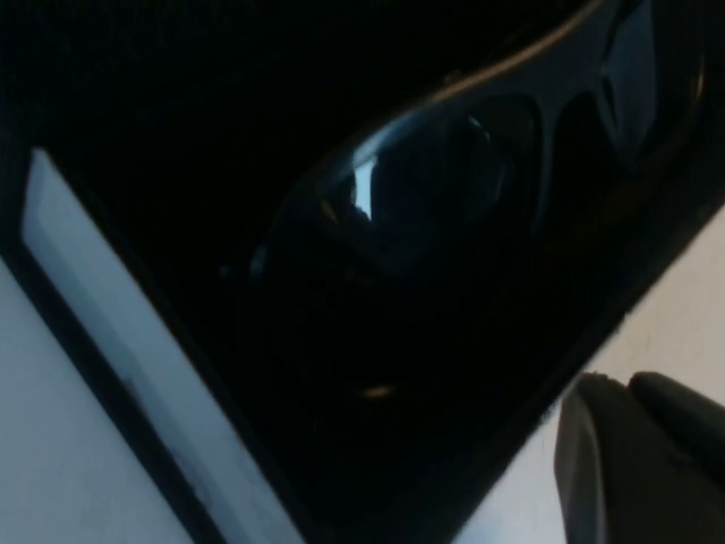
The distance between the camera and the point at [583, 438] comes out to 9.9 centimeters.
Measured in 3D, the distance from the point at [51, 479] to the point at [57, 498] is 0.3 centimeters.
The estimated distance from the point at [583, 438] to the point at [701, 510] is 2.7 centimeters.
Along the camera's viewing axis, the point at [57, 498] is 12.6 centimeters out.
